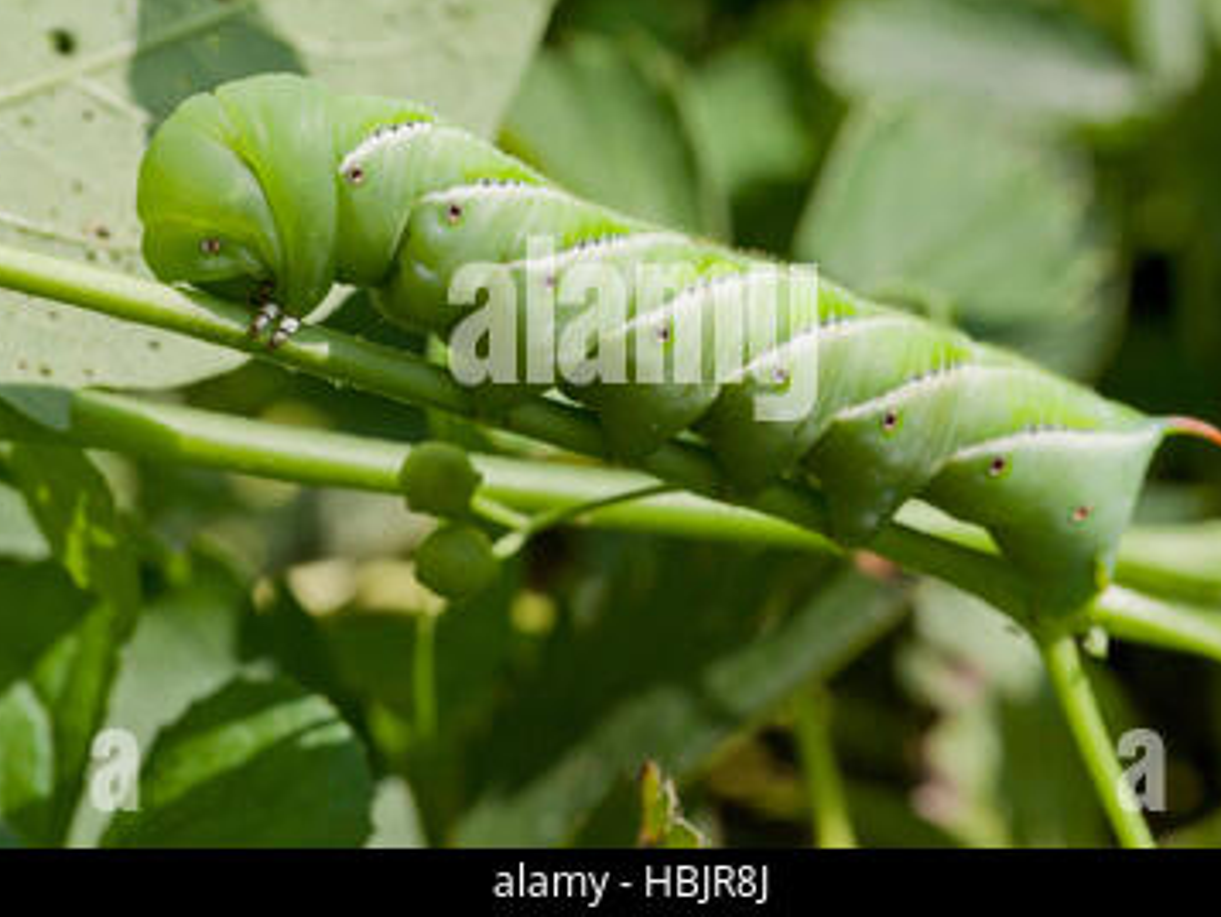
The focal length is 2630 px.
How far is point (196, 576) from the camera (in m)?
0.200
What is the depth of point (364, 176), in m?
0.172
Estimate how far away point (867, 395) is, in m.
0.184
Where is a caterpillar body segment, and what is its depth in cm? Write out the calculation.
Location: (702, 323)
Opposite edges: (159, 138), (1133, 497)
Size in the image = sqrt((1133 - 159)**2 + (497 - 138)**2) = 1038 px
Physical size ~ 7.0 cm
Distance from the camera = focal length * physical size / size in the image = 2630 * 7.0 / 1038 = 17.7 cm
